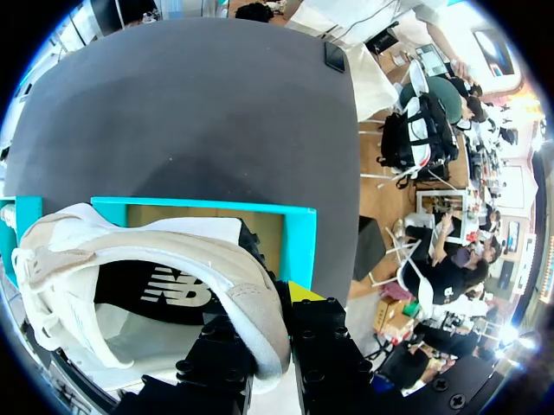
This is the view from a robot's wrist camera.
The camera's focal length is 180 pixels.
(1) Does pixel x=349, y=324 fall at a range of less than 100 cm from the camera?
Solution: no
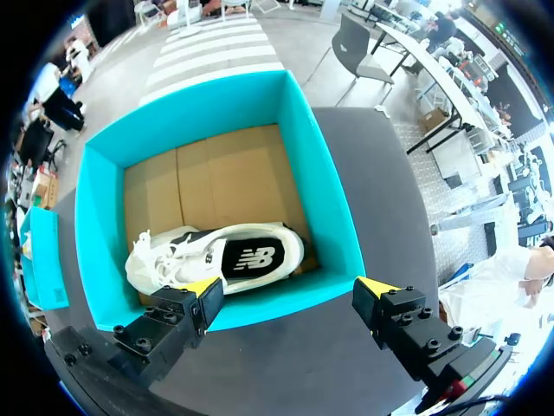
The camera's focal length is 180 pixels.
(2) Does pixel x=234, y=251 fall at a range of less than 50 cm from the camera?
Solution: yes
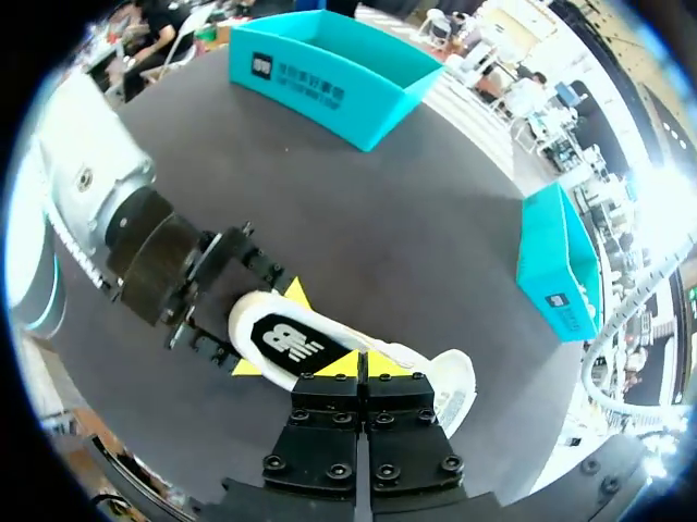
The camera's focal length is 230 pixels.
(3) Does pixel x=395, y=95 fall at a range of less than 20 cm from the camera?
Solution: no
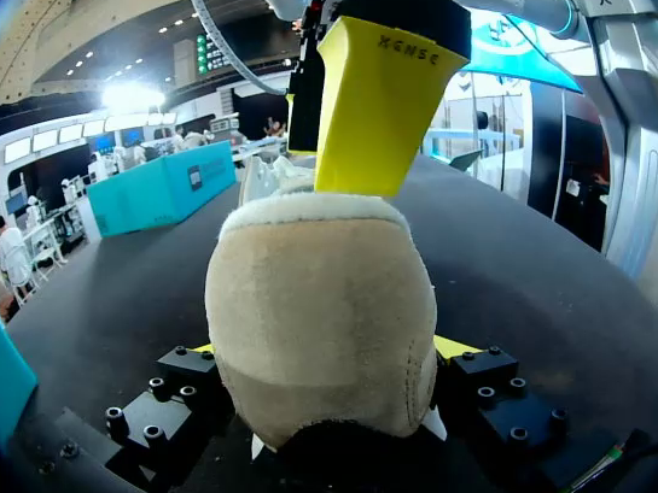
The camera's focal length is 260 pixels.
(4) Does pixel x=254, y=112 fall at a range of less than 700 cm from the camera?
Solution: yes
